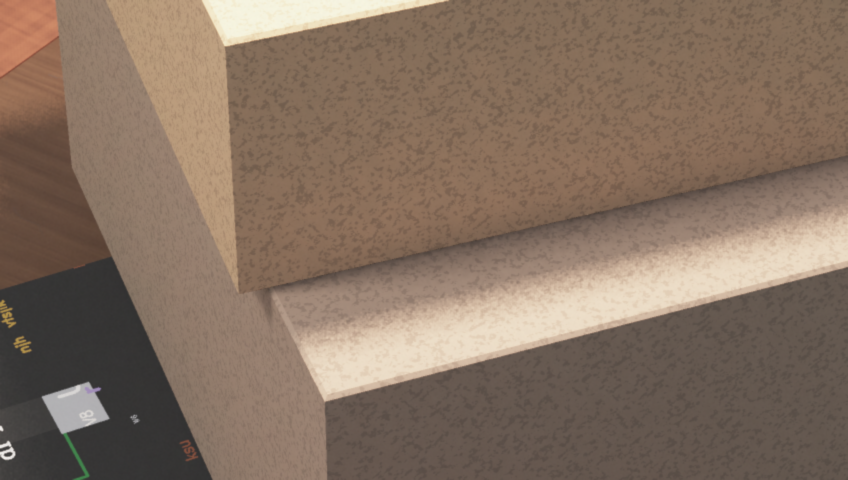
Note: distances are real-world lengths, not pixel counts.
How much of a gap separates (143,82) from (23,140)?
16.8 cm

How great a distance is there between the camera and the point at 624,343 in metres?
0.54

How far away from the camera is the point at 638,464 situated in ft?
1.85

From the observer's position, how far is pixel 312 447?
21.27 inches

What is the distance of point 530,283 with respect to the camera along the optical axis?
54.5 centimetres

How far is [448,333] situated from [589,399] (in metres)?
0.03

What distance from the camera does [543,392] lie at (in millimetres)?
541

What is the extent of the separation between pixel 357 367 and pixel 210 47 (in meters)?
0.06

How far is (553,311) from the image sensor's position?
539 millimetres

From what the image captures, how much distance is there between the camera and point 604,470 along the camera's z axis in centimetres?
56.1

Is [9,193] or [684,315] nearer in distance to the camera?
[684,315]

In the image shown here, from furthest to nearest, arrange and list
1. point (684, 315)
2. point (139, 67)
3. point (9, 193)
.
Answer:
point (9, 193)
point (139, 67)
point (684, 315)

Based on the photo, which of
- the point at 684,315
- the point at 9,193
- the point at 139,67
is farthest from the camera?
the point at 9,193

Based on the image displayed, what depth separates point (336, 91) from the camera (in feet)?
1.70

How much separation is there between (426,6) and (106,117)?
0.17 metres

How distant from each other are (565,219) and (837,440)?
0.240 feet

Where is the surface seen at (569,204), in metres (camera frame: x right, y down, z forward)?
(0.027, -0.007, 0.555)

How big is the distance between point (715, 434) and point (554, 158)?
0.210ft

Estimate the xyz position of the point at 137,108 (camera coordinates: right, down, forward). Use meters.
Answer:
(-0.060, -0.028, 0.625)

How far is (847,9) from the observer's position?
1.797 feet

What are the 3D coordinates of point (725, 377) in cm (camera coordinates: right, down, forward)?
(5.7, 2.6, 55.7)
